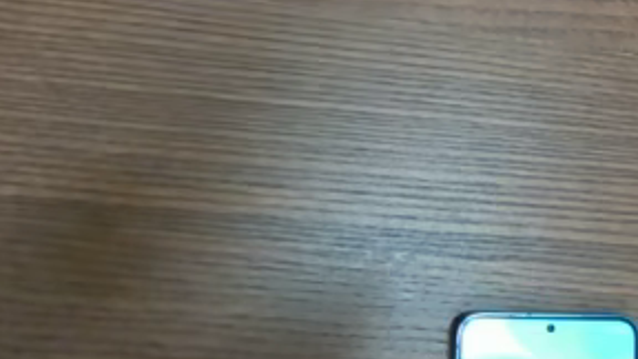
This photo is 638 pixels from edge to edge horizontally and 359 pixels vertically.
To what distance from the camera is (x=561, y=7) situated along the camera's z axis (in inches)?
11.42

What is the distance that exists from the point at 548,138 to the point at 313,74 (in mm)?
96

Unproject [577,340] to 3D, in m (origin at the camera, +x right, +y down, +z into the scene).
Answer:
(0.101, 0.062, 0.268)

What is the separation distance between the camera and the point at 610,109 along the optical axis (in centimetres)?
28.8

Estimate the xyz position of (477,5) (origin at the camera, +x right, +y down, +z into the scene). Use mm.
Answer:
(63, -68, 288)

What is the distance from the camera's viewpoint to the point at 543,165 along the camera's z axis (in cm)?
28.4

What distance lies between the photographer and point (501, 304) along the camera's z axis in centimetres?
27.7

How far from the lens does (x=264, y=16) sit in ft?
0.922

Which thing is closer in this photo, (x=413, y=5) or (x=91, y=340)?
(x=91, y=340)

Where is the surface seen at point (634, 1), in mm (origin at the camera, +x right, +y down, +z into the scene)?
(130, -73, 293)

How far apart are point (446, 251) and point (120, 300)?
123 mm

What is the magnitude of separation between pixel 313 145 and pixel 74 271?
0.098 m

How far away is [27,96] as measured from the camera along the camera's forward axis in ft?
0.894

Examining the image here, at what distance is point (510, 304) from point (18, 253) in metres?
0.184

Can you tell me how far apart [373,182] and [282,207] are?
36mm

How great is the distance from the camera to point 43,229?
268mm

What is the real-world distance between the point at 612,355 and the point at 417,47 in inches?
5.63

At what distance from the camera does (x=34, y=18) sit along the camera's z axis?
27.5 cm

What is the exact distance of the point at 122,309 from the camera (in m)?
0.267
